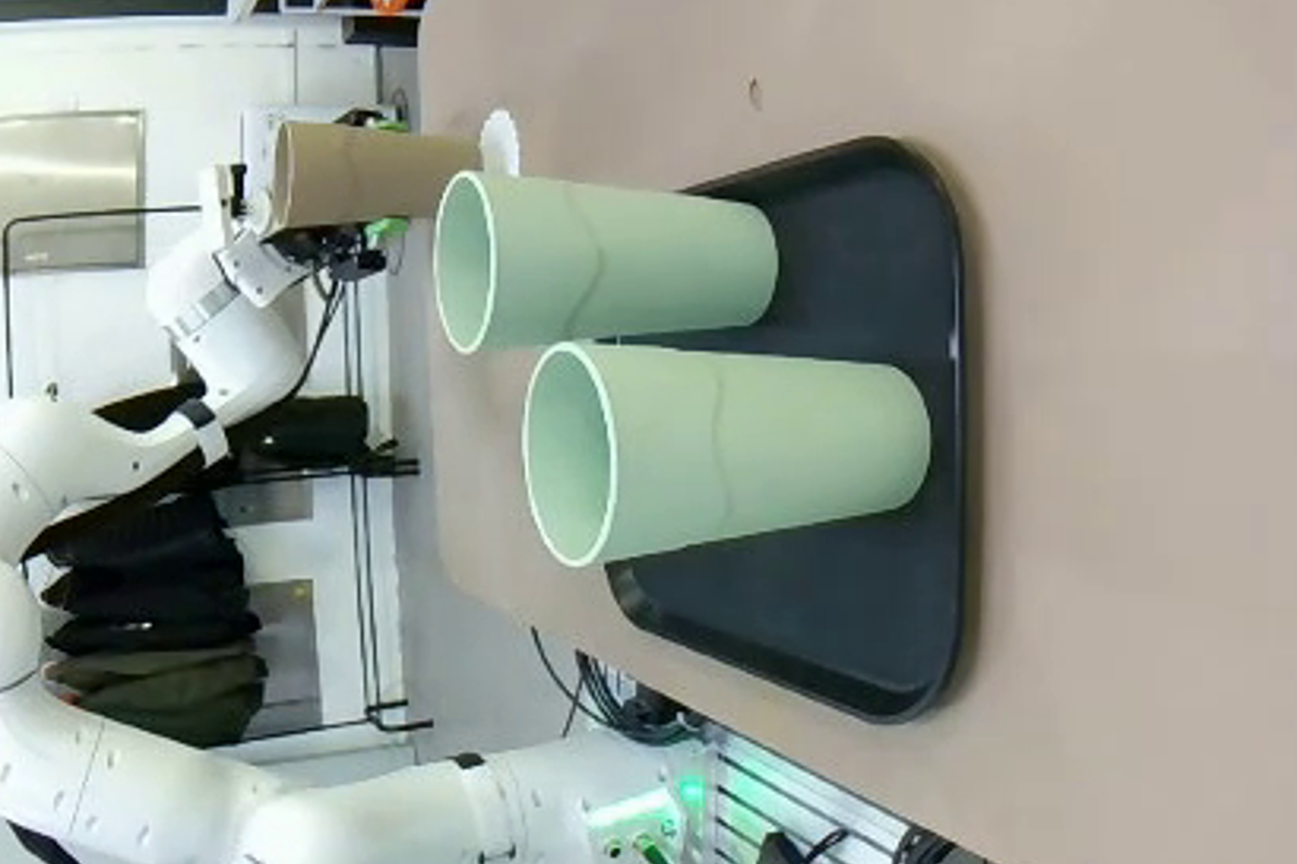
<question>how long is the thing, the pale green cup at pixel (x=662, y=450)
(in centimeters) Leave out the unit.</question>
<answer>17.3</answer>
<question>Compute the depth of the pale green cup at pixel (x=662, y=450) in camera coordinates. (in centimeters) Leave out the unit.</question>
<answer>41.1</answer>
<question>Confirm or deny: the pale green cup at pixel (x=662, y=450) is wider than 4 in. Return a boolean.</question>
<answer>false</answer>
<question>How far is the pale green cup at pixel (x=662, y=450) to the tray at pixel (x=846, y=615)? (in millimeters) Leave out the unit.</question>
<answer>182</answer>
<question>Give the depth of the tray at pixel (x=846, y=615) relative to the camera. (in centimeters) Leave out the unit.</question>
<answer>54.8</answer>
